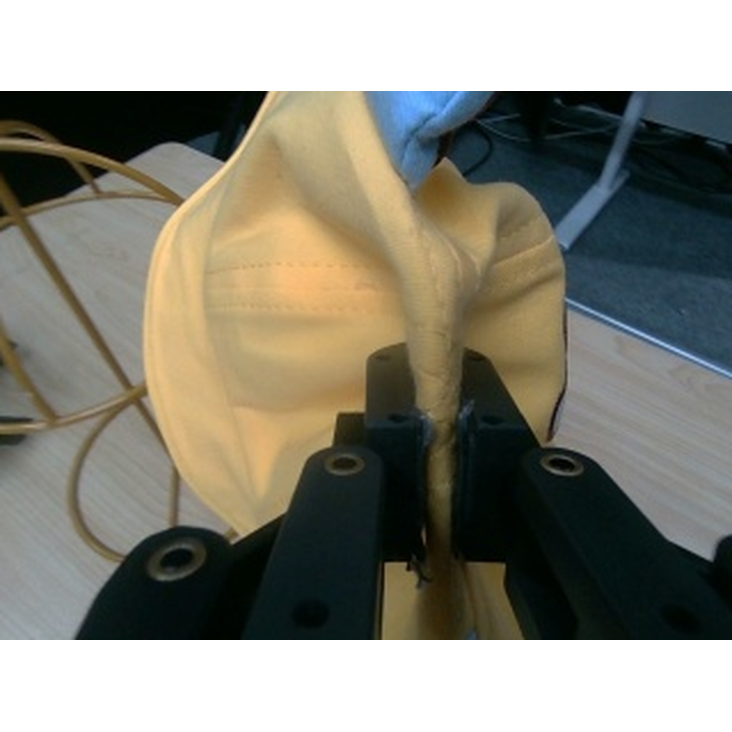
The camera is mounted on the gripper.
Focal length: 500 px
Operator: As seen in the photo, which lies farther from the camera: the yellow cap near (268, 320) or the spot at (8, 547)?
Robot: Comparing how far the yellow cap near (268, 320) and the spot at (8, 547) are from the camera, the farther is the spot at (8, 547).
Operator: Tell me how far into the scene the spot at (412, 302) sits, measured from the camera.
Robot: The distance between the lens and the spot at (412, 302) is 0.087 m.
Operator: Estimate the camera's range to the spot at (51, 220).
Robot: From the viewpoint of this photo, the spot at (51, 220) is 0.587 m away.
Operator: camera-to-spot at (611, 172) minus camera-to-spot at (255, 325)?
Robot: The range offset of the spot at (611, 172) beyond the spot at (255, 325) is 1.349 m.
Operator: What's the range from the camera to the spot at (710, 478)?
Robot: In this image, the depth of the spot at (710, 478) is roughly 0.364 m.
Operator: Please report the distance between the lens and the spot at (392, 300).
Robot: From the lens, the spot at (392, 300) is about 0.122 m away.
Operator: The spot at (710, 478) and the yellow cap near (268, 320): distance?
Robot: The estimated distance from the yellow cap near (268, 320) to the spot at (710, 478) is 0.375 m.
